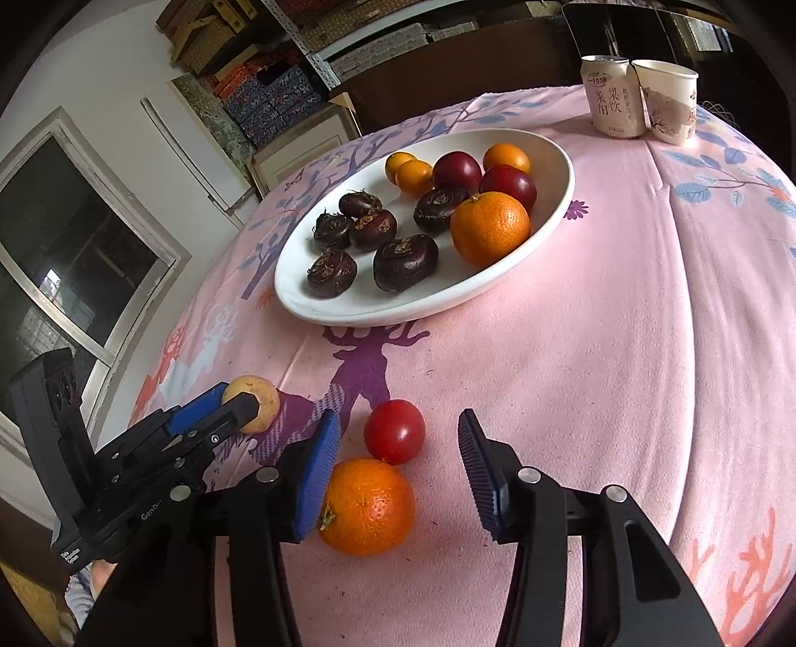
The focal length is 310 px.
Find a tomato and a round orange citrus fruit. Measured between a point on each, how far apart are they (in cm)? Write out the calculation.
Tomato: pixel (396, 425), depth ≈ 13.2 cm
Round orange citrus fruit: pixel (368, 504), depth ≈ 10.1 cm
Offset across the image ≈ 2.5 cm
Depth offset = 13.2 − 10.1 = 3.1 cm
Total distance = √(offset across the image² + depth offset²) = √(2.5² + 3.1²) = 4.0 cm
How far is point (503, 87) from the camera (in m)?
0.724
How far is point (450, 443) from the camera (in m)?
0.138
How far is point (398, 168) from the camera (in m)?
0.253
